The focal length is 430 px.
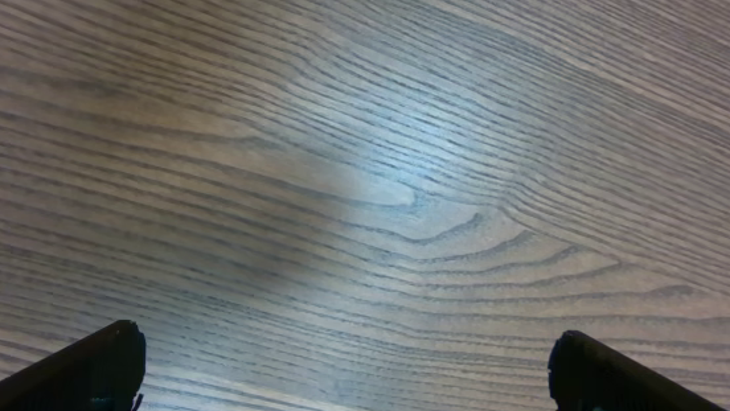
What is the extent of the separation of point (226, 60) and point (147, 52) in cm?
3.4

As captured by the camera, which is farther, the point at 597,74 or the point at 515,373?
the point at 515,373

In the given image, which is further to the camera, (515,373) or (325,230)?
(515,373)

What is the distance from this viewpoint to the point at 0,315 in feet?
0.625

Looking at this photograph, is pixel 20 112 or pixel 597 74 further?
pixel 597 74

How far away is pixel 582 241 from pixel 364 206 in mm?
126

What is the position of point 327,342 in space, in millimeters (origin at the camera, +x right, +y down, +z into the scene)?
(-20, 71, 224)

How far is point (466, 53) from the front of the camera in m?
0.211

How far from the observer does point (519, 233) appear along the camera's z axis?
0.234 m

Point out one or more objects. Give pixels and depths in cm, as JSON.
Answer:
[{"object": "table", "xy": [363, 153], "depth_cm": 21.0}]

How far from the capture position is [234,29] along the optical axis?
18.9 centimetres

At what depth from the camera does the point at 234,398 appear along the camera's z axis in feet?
0.720

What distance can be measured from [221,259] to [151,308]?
0.041 m

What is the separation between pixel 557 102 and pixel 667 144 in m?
0.073

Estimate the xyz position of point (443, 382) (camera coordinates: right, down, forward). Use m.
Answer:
(0.043, 0.098, 0.241)

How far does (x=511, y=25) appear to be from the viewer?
0.700 feet

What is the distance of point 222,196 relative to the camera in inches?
7.91

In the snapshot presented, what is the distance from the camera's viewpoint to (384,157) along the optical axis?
213 millimetres
